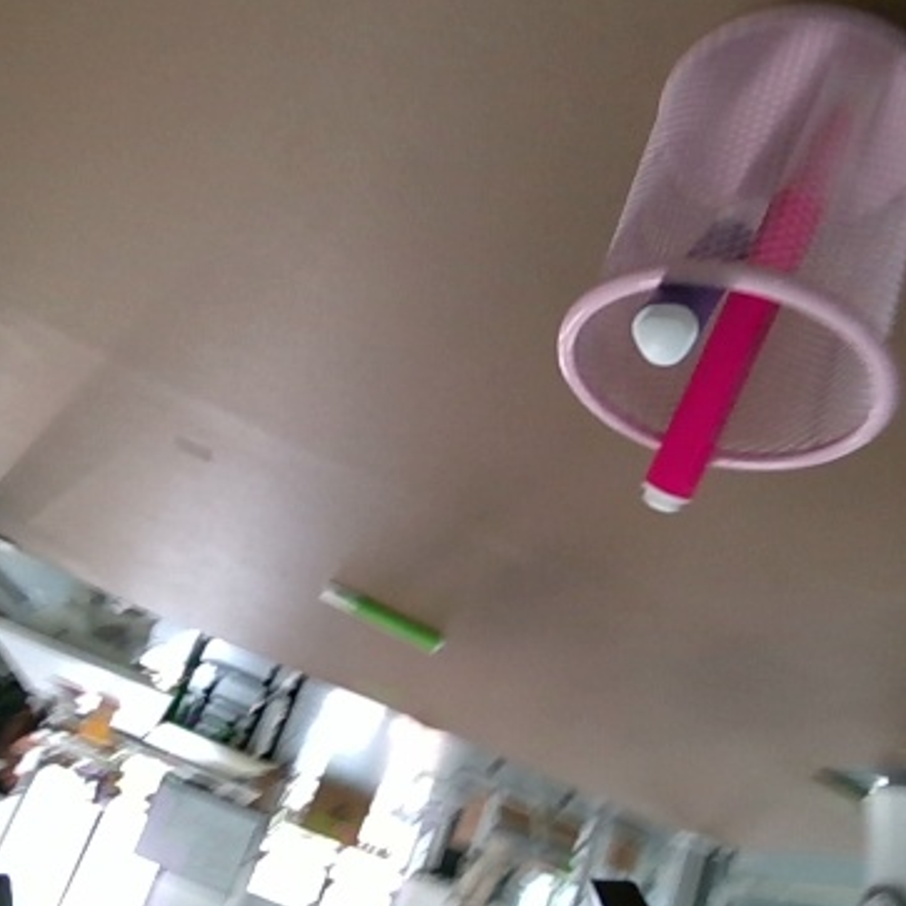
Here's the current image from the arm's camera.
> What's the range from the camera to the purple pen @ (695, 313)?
About 23.9 centimetres from the camera.
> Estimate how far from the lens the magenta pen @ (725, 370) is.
It's about 27.0 centimetres away.
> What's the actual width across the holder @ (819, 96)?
I'd estimate 7.6 centimetres.
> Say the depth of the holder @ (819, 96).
Somewhere near 25.8 centimetres.
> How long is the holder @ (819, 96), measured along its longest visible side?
That's around 12.5 centimetres.
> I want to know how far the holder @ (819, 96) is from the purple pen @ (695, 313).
Roughly 7.8 centimetres.
